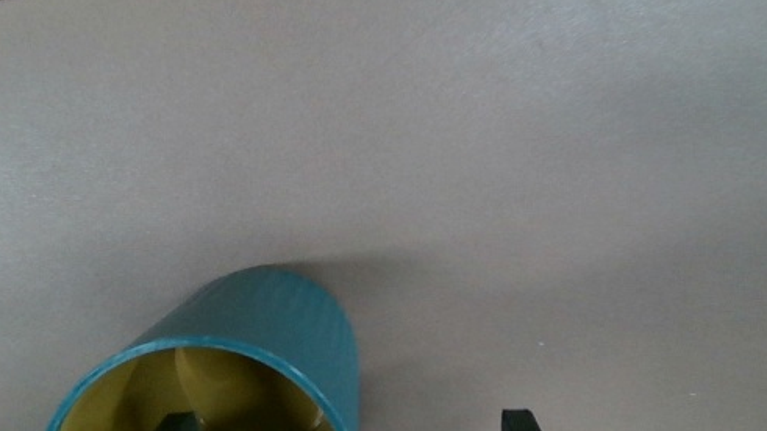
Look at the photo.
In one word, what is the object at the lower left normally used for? Drinking
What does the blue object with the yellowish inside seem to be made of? Probably plastic
Teleop check: in the wrist view, should I jog up or down to line up with the cup seen at column 294, row 327, and how far (metres)? 0.024m up
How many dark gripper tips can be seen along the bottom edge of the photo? There are two dark gripper tips.
